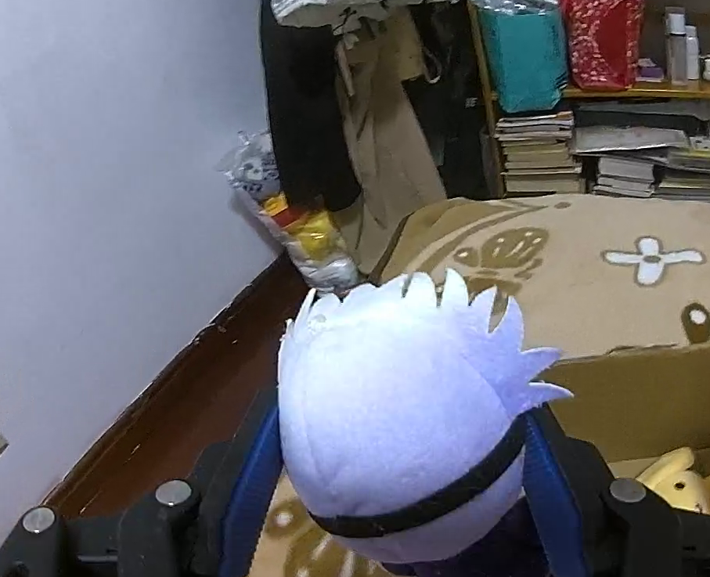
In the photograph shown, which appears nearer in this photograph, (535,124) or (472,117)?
(535,124)

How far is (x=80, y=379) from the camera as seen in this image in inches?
37.00

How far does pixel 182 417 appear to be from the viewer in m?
1.14

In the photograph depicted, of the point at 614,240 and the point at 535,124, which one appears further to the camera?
the point at 535,124

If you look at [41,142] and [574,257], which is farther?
[41,142]

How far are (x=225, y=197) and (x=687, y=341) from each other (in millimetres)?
1119

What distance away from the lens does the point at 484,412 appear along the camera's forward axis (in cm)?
9.8

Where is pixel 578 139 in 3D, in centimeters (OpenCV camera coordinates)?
(56.2, -37.7, 108.8)

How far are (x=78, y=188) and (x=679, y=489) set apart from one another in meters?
1.08

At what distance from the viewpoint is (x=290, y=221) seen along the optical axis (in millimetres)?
1206

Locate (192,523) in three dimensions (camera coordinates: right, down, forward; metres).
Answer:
(-0.030, 0.042, 0.077)

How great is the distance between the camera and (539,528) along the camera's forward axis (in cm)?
8.7

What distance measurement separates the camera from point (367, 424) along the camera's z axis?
0.10 meters

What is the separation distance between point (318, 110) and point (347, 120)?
0.09 metres

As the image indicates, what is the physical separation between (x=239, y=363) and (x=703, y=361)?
46.58 inches

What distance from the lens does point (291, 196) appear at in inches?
45.56

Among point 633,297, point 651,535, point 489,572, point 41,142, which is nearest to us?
point 651,535

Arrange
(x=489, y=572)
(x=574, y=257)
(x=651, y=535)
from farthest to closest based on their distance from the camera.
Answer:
(x=574, y=257) > (x=489, y=572) > (x=651, y=535)

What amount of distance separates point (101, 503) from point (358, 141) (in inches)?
42.19

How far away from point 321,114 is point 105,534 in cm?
107.6

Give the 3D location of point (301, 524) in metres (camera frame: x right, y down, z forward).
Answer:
(-0.043, 0.176, 0.331)

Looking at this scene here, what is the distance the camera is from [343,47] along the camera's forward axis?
39.22 inches

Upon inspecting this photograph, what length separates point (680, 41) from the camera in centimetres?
86.5
